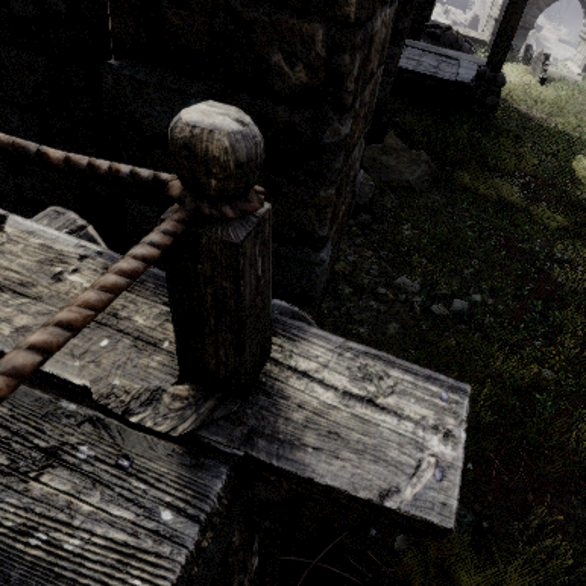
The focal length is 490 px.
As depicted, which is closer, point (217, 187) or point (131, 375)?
point (217, 187)

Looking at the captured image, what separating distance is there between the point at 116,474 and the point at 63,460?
0.45 feet

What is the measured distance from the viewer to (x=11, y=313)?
153 cm

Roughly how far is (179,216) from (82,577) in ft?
2.61

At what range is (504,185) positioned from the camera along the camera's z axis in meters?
7.02

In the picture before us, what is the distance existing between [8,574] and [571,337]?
5.09 m

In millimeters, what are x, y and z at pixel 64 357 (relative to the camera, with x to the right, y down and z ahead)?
(-636, 177, 1458)

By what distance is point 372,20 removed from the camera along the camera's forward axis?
2540 millimetres

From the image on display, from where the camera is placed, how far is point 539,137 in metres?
10.2

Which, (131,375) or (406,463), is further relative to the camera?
(131,375)

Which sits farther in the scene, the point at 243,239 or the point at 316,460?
the point at 316,460

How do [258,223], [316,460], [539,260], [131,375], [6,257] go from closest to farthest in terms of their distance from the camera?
[258,223] → [316,460] → [131,375] → [6,257] → [539,260]

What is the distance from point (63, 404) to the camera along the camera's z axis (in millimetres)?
1405

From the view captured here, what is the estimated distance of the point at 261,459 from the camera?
4.38 ft

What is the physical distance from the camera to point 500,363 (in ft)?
14.1

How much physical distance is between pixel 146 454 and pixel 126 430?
0.09 meters

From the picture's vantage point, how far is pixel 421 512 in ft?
4.17

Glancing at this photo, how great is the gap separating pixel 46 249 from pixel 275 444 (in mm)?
1032

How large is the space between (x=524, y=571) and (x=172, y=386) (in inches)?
102

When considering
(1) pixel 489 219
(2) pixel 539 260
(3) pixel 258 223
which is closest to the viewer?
(3) pixel 258 223

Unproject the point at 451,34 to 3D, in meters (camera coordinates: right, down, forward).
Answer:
(6.05, -9.83, 17.39)

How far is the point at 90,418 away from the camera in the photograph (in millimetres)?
1382

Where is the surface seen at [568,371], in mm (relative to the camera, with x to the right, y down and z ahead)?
(2616, 731, 4392)
